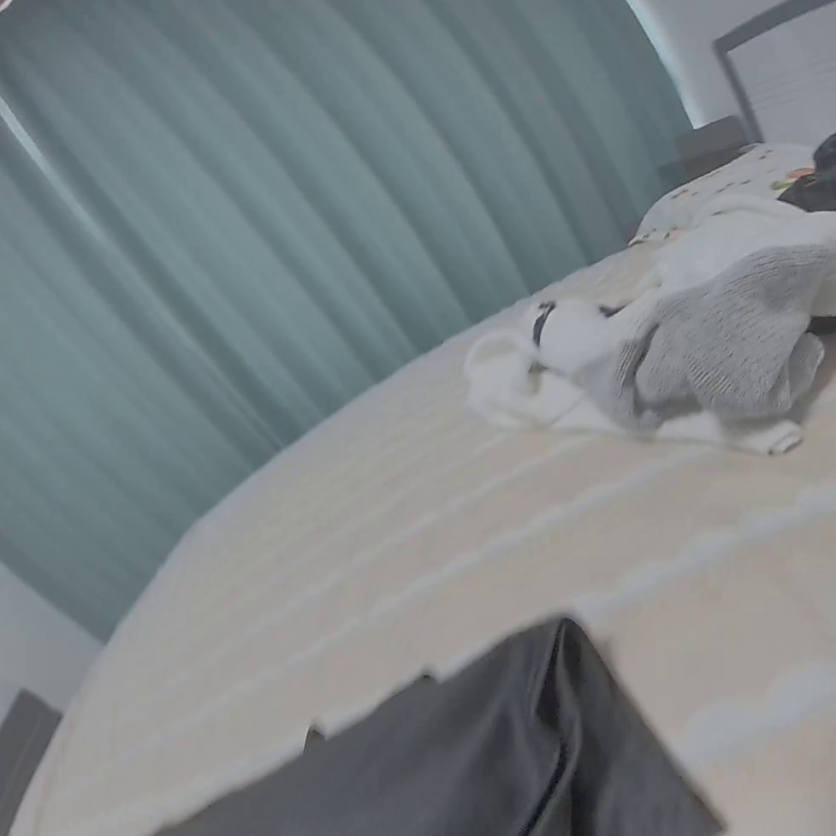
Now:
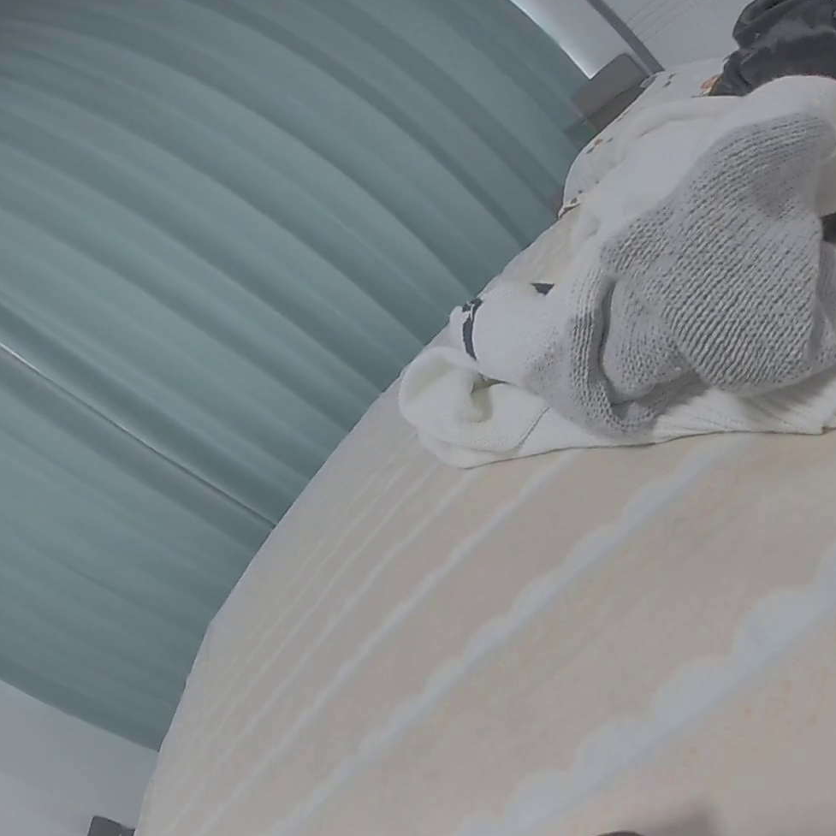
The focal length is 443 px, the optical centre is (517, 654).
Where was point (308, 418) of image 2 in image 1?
[337, 354]
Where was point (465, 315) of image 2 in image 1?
[540, 312]
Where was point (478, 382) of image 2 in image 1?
[534, 365]
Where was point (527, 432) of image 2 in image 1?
[565, 411]
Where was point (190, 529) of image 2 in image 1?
[197, 431]
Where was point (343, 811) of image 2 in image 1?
[352, 655]
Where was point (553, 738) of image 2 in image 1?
[547, 600]
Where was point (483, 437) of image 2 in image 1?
[529, 407]
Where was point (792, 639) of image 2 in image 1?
[713, 557]
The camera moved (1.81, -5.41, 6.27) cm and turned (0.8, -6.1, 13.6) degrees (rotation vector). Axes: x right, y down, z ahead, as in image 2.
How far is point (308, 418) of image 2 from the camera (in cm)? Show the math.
Match in image 1: (337, 354)
Lens distortion: too large to triangulate
Estimated depth ≈ 120.5 cm
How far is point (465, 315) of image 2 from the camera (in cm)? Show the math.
Match in image 1: (540, 312)
Lens distortion: too large to triangulate
Estimated depth ≈ 23.0 cm
